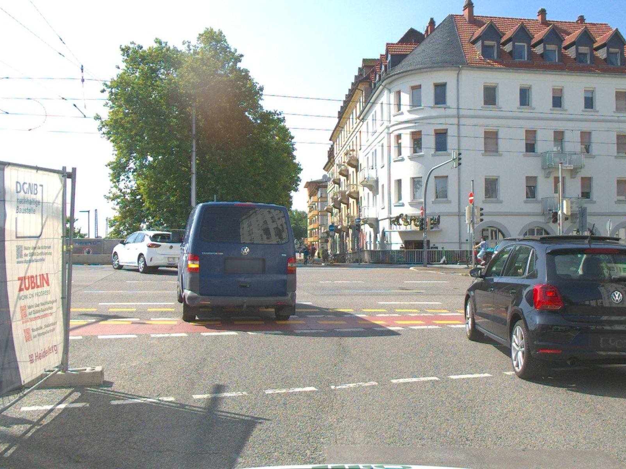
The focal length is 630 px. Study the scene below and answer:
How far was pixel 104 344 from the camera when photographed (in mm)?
8274

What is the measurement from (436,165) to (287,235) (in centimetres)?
3932

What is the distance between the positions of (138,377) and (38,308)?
1391 mm

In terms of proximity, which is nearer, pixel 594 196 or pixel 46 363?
pixel 46 363

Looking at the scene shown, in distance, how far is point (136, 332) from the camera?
933cm

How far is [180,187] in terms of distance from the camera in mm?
44531

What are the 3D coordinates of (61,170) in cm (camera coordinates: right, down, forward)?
(-235, -57, 598)

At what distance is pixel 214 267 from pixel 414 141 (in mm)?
43894

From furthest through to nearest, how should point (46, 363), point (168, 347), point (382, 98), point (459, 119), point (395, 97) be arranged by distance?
point (382, 98), point (395, 97), point (459, 119), point (168, 347), point (46, 363)

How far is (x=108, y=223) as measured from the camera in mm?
49182

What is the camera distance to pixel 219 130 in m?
44.8

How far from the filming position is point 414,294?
1636cm

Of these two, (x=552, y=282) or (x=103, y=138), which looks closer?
(x=552, y=282)

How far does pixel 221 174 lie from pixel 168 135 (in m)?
5.55

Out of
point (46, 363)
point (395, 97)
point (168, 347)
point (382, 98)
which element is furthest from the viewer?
point (382, 98)

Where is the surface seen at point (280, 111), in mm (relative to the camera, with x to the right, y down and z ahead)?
(-2356, -8505, 45856)

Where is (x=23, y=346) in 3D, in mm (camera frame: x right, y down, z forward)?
(-2321, 853, 5132)

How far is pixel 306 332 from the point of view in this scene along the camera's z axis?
9707 mm

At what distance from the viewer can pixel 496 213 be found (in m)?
47.9

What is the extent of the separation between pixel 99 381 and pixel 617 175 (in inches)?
2018

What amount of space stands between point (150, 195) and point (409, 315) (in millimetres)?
35746

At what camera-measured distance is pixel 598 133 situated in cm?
4948

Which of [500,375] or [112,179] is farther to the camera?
[112,179]
